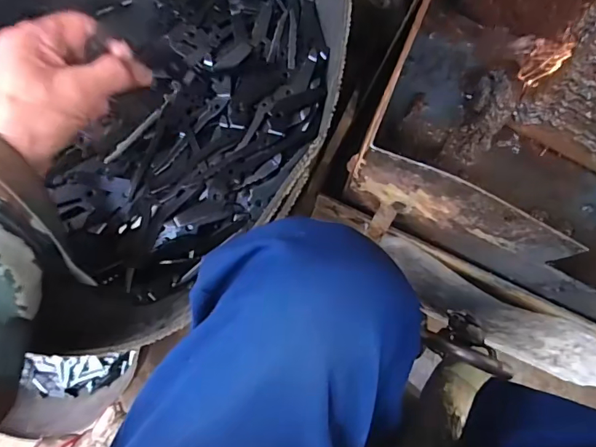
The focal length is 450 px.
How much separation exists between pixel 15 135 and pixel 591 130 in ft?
1.52

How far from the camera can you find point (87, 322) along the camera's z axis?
0.41 meters

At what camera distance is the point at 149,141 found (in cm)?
42.9

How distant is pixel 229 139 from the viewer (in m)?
0.42

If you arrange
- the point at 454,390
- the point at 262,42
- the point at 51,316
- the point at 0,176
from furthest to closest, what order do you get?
the point at 454,390, the point at 262,42, the point at 51,316, the point at 0,176

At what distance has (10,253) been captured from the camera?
0.953 ft

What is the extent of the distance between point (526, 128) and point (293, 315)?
1.127 feet

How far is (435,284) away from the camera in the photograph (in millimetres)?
452

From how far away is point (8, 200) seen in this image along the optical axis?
0.29 meters

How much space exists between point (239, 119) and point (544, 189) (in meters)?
0.33

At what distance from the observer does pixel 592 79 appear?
1.207ft

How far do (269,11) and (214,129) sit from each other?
5.38 inches

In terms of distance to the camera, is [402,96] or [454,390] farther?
[454,390]

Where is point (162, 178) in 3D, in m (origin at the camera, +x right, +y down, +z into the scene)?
(-0.120, -0.041, 0.419)

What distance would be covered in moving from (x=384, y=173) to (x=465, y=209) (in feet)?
0.21

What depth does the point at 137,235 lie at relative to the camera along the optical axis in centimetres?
42.1

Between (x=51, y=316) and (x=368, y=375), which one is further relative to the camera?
(x=51, y=316)

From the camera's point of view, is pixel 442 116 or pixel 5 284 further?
pixel 442 116

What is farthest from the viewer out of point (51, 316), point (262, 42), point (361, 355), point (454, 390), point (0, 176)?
point (454, 390)

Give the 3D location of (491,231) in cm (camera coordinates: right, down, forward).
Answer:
(14.6, 0.6, 33.0)

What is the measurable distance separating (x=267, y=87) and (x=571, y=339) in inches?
15.84

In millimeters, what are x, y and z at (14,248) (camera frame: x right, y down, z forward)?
(-171, 15, 294)

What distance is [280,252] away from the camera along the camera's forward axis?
0.820ft
